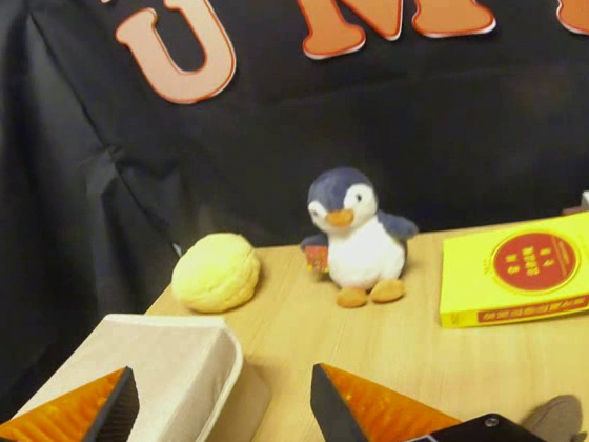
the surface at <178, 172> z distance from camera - 98.7cm
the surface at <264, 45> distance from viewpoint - 63.3cm
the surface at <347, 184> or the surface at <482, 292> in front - the surface at <482, 292>
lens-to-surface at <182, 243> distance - 111.9cm
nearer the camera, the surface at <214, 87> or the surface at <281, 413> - the surface at <281, 413>
